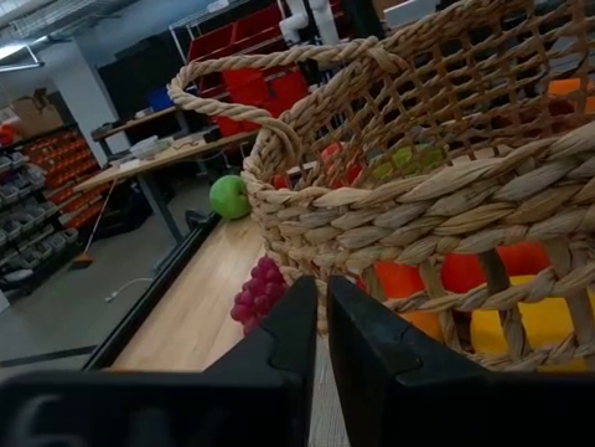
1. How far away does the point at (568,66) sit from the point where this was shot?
~31.0 cm
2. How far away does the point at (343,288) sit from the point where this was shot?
~9.5 cm
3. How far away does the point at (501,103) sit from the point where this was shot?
~34.2 cm
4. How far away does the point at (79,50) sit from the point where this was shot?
~466.3 cm
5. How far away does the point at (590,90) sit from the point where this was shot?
~30.8 cm
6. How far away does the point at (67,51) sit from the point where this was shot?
~466.1 cm
